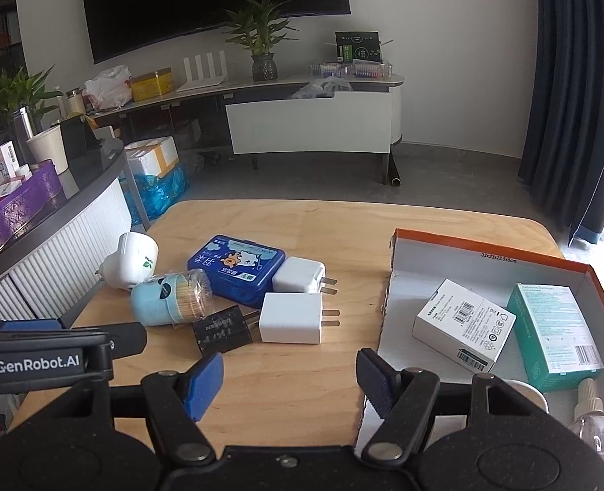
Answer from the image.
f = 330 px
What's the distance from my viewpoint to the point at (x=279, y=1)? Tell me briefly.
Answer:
It's roughly 108.9 cm from the lens.
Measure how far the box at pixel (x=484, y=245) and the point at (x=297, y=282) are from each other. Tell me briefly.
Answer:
Looks like 17.7 cm.
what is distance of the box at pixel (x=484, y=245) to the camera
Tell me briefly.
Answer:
It's about 27.1 cm away.
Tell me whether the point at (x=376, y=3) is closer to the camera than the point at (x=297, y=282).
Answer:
No
